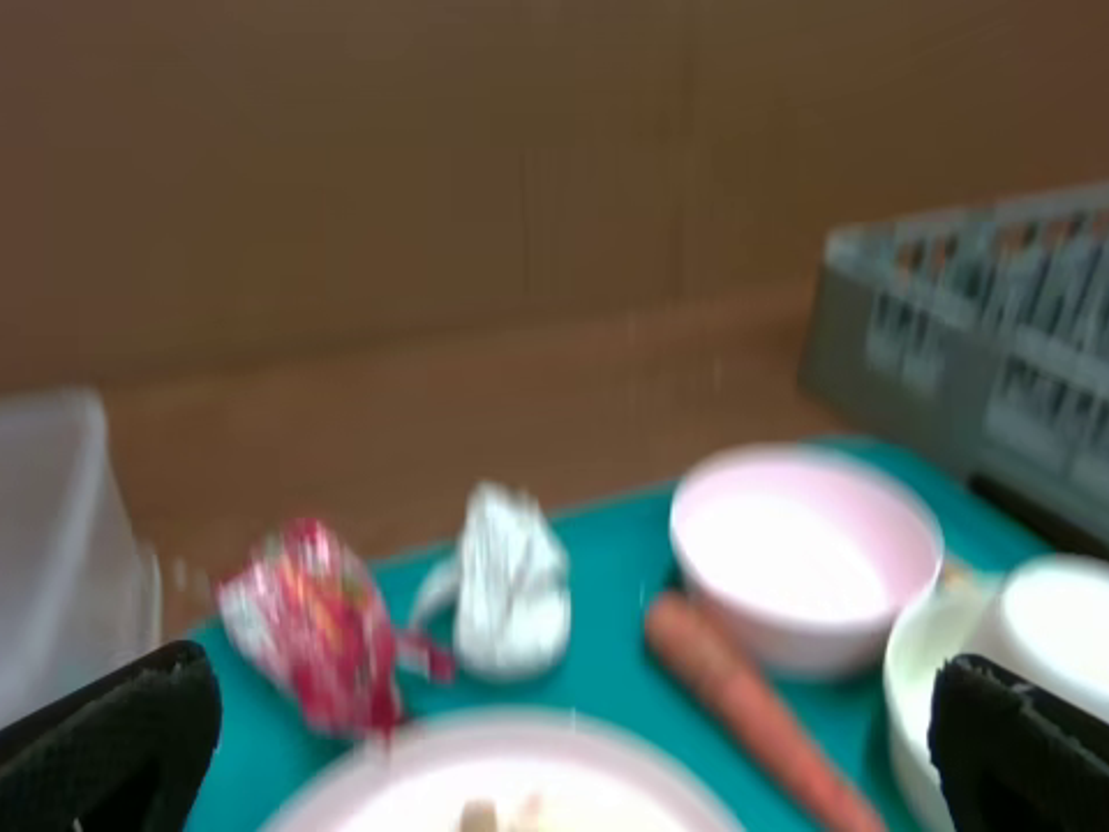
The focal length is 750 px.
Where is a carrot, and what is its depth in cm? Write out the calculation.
Position in the image: (696, 655)
Edges: (737, 743), (781, 702)
Size in pixels = sqrt((781 - 737)^2 + (743 - 702)^2) = 60 px
Real size ≈ 2.4 cm
Distance from the camera = focal length * real size / size in pixels = 750 * 2.4 / 60 = 30.0 cm
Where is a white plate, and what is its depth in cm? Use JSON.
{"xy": [500, 754], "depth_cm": 28.9}
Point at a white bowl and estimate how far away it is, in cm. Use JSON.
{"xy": [809, 544], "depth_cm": 38.1}
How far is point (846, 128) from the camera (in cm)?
67.5
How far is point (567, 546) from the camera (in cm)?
40.6
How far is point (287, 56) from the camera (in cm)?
51.1
